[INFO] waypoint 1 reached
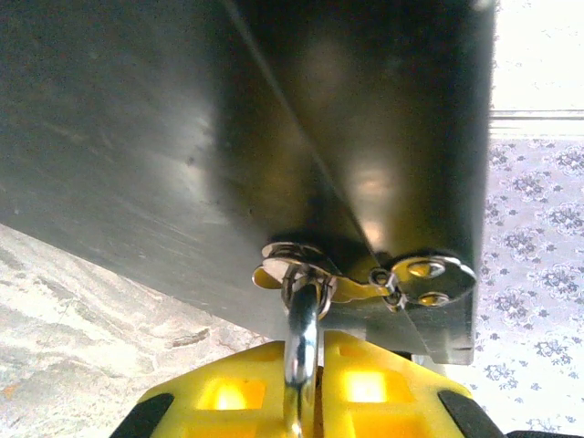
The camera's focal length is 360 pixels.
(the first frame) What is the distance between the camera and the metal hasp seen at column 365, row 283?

8.0 cm

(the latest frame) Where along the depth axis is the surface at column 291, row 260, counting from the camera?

7.5 cm

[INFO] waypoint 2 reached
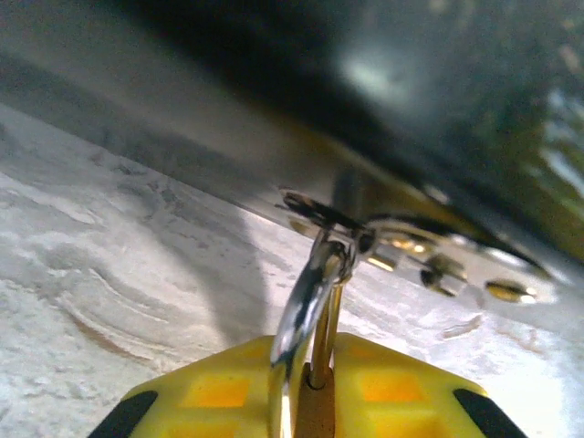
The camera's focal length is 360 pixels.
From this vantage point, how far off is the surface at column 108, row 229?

9.0 cm

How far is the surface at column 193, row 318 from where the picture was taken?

10.1 cm

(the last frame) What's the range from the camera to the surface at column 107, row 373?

9.2 cm

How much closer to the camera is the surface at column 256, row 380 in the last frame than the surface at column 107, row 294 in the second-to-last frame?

6.9 cm

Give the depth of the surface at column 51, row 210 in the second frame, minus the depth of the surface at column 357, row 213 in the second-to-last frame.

2.4 cm

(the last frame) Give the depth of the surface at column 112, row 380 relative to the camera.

9.2 cm

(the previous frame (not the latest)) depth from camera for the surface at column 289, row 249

7.5 cm

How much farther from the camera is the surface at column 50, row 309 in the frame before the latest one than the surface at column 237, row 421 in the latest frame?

6.4 cm

